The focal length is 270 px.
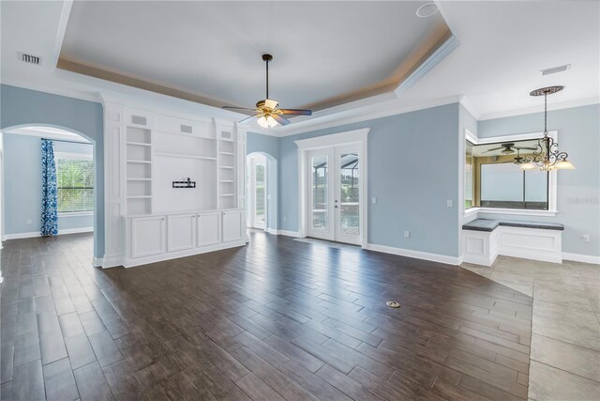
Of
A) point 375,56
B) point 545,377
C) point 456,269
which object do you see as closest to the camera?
point 545,377

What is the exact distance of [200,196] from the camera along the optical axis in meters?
6.14

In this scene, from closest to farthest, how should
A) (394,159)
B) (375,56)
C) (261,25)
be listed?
1. (261,25)
2. (375,56)
3. (394,159)

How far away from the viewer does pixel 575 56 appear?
3.27m

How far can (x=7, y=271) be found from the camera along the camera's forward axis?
4379mm

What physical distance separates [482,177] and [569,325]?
4062mm

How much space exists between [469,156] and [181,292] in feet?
19.5

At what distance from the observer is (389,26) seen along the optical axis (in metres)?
3.03

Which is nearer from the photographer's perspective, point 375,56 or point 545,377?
point 545,377

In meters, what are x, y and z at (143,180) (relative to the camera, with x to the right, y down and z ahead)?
(-3.01, -0.38, 5.21)

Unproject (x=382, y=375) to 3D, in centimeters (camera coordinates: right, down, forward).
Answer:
(61, 129, 200)

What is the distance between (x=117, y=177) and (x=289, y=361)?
4.39m

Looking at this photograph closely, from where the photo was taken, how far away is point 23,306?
310 cm

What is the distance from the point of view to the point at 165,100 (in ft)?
16.2

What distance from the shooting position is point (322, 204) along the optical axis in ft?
23.6

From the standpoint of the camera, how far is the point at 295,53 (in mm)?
3619

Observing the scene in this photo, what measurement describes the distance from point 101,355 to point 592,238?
7.37m

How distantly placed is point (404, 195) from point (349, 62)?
280 centimetres

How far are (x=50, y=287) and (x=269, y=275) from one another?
299cm

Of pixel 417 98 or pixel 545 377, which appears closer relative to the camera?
pixel 545 377

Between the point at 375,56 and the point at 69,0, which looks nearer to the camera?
the point at 69,0

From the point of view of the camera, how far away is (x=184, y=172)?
5855 millimetres

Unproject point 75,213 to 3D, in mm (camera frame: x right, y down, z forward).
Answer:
(-6842, 400, 8227)
